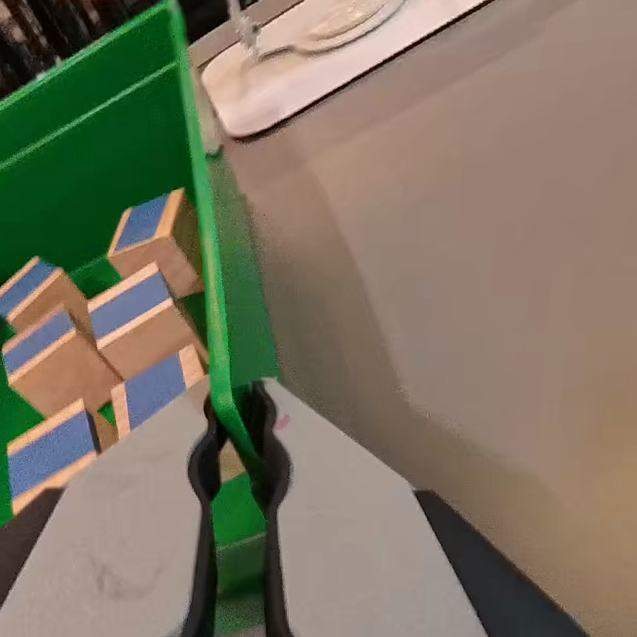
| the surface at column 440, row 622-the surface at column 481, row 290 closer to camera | The surface at column 440, row 622. |
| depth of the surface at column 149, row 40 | 308 millimeters. |
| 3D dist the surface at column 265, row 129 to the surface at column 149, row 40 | 122 millimeters. |
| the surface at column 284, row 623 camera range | 65 millimeters. |
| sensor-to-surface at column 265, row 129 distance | 421 millimeters. |
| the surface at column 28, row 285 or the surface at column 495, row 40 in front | The surface at column 28, row 285. |
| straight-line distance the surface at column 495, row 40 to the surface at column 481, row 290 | 198 millimeters. |
